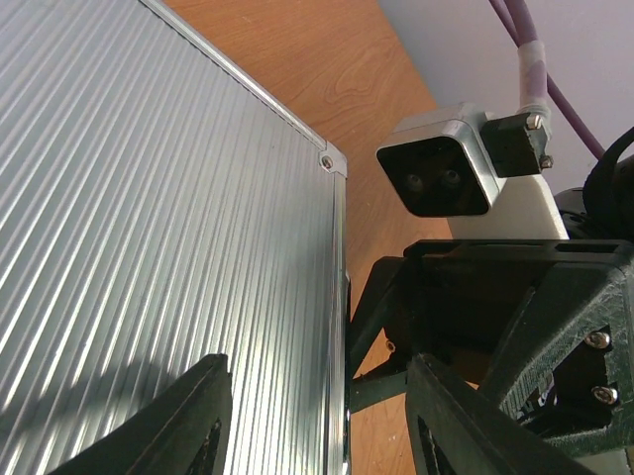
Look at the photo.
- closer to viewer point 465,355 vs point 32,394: Point 32,394.
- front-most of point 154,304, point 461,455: Point 461,455.
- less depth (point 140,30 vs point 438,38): Point 140,30.
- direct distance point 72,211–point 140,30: 71 millimeters.
